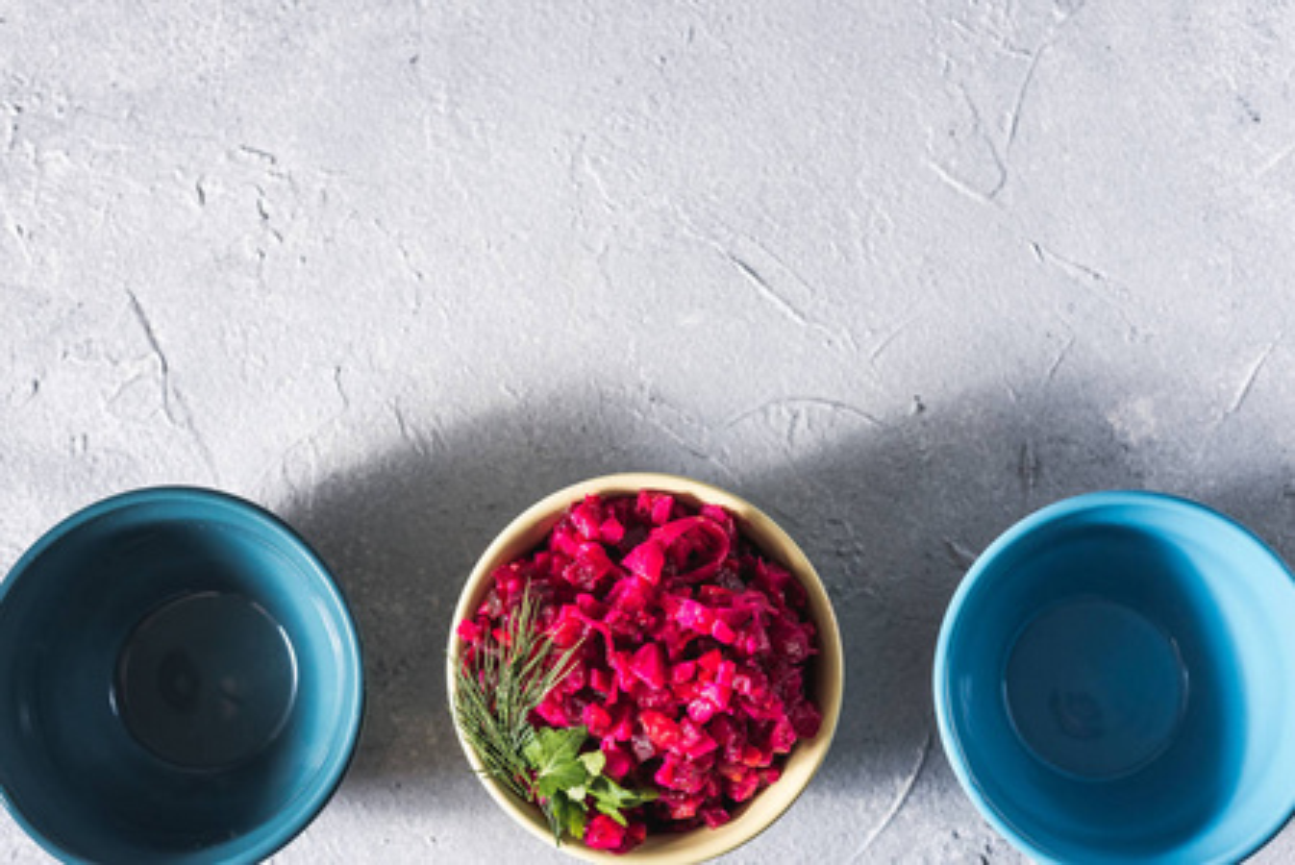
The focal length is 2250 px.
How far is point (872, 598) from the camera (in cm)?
74.9
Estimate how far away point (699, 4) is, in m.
0.760
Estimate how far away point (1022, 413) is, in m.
0.753
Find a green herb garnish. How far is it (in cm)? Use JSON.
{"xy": [529, 745], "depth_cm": 68.5}
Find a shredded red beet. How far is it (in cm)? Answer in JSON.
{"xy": [667, 655], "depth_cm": 68.0}
